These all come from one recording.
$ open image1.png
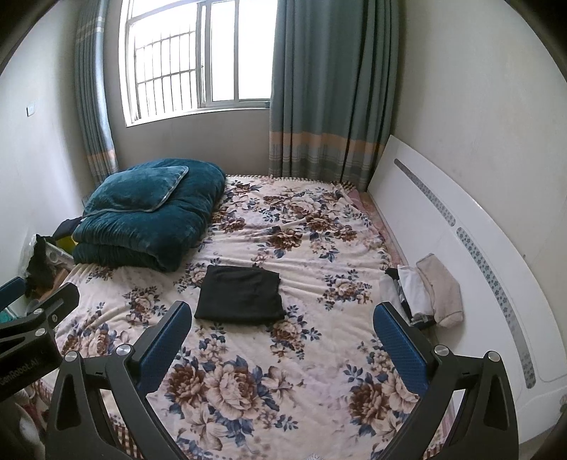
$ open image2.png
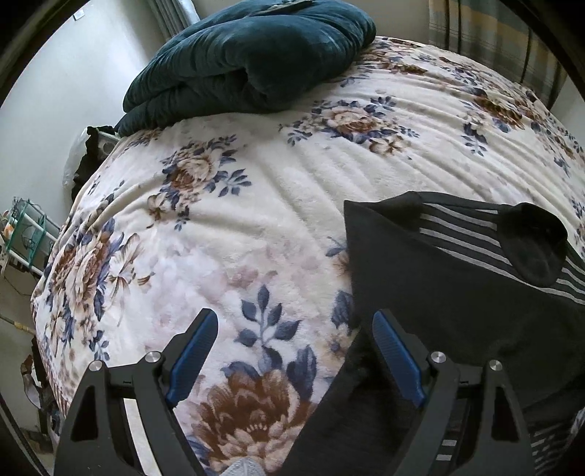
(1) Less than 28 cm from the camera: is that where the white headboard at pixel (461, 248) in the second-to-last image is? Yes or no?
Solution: no
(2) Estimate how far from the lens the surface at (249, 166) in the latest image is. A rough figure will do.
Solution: Around 31 cm.
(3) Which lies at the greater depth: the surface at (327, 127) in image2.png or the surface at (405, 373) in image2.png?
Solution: The farther one is the surface at (327, 127) in image2.png.
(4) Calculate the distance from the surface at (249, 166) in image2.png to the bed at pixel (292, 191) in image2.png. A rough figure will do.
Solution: Estimated: 9 cm.
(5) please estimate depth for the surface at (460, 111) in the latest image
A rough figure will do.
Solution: Its depth is about 30 cm.
